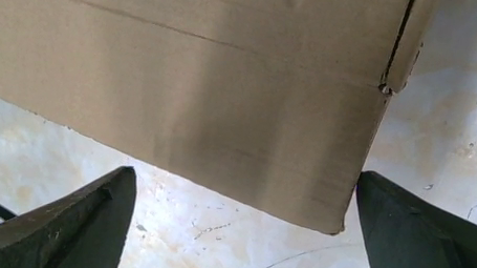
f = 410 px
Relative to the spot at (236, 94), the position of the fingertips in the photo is lower.
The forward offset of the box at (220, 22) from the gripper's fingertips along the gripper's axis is 2.4 centimeters.
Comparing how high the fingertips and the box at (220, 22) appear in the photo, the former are lower.
